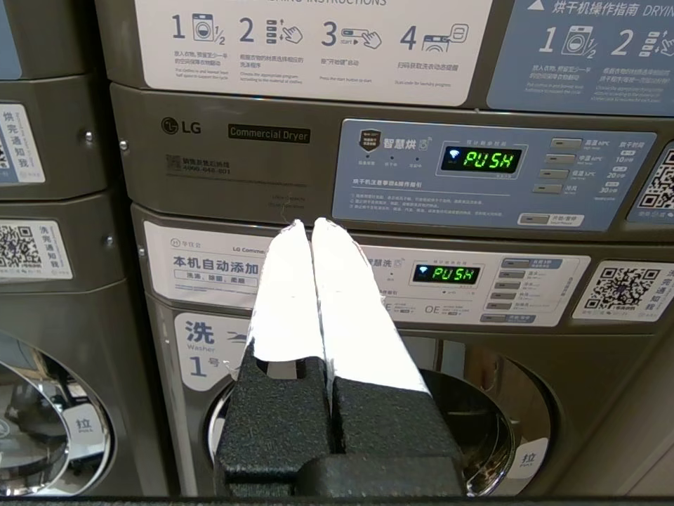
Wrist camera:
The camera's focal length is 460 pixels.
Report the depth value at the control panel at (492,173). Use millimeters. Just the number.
425
